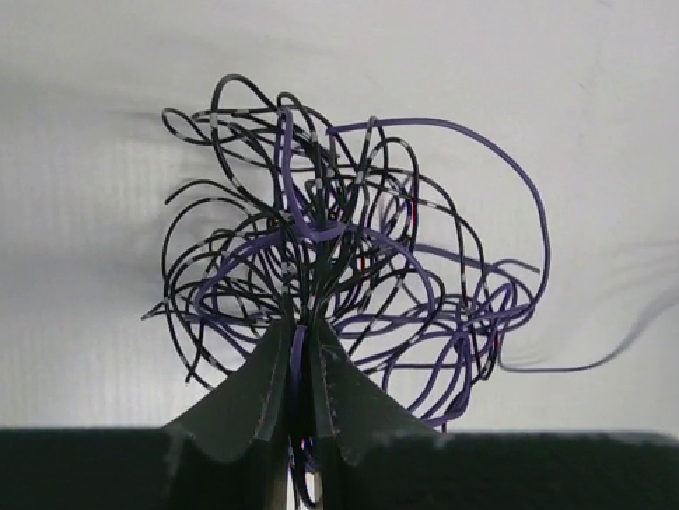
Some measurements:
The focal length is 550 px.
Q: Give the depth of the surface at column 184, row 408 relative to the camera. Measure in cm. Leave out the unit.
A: 22.1
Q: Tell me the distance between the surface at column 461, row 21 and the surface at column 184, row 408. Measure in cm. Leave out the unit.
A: 21.3
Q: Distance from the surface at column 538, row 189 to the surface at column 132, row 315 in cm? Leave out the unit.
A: 21.0
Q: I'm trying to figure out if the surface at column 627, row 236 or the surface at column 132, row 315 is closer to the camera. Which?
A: surface at column 132, row 315
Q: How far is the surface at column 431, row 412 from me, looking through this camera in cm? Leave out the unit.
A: 27.7
